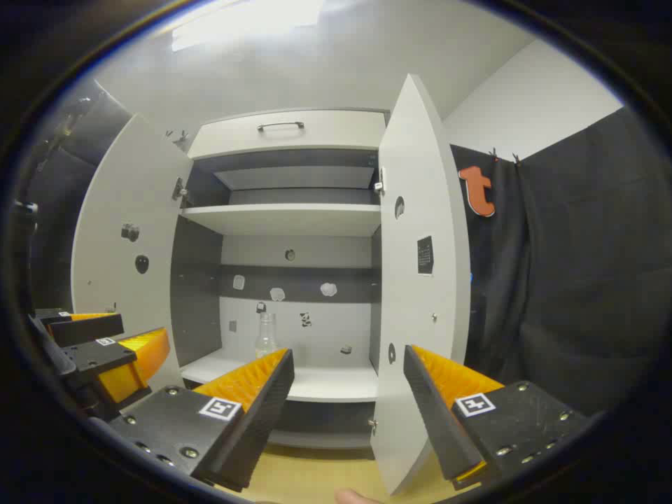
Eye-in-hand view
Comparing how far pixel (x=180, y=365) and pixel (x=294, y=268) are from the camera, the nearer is pixel (x=180, y=365).
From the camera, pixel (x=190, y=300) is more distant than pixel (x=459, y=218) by 30.5 cm.
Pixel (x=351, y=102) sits 147.6 cm from the camera.
